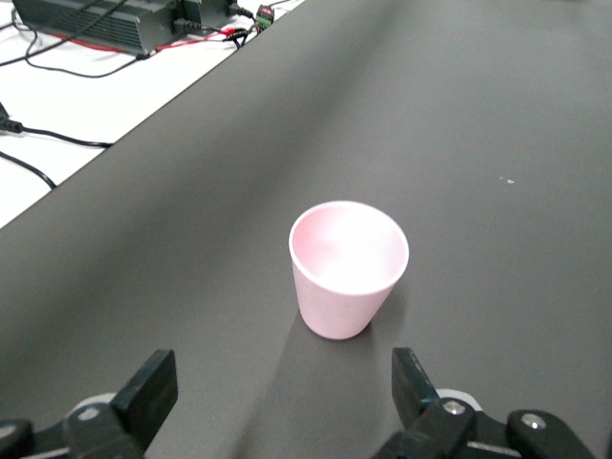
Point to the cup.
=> <347, 268>
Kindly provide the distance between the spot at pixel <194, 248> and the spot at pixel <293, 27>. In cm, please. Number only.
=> 54
